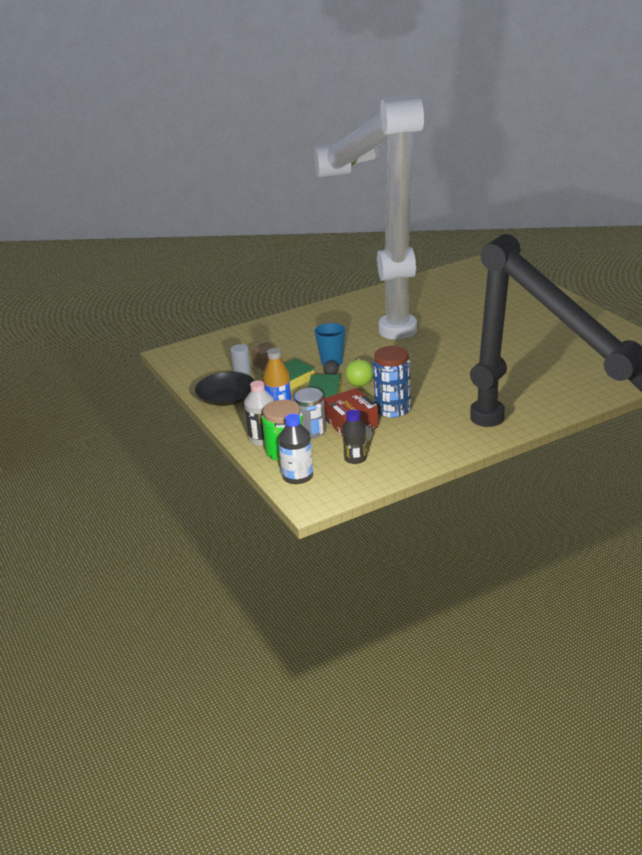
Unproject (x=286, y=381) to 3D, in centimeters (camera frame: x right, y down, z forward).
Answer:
(-7.9, -10.6, 234.6)

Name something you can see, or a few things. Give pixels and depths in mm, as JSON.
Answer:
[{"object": "bottle", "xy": [295, 452], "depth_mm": 2165}, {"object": "cup", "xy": [330, 342], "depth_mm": 2595}]

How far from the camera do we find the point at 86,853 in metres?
2.463

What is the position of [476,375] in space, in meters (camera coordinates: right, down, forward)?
(0.348, -0.117, 2.304)

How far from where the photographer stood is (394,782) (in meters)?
2.582

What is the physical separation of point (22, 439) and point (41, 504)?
489mm

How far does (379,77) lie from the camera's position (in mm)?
5316

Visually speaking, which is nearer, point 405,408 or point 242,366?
point 405,408

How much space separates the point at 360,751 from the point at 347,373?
98.9cm

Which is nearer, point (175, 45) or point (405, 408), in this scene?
point (405, 408)

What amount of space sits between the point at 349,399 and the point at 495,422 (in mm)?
340

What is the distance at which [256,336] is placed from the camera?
282.5 centimetres

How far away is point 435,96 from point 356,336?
9.836 feet

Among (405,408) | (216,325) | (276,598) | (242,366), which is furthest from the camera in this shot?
(216,325)

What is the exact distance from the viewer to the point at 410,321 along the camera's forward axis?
2766 millimetres

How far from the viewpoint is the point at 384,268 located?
264.7 centimetres

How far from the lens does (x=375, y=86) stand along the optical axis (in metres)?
5.342

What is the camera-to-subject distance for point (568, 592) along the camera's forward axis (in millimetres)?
3140
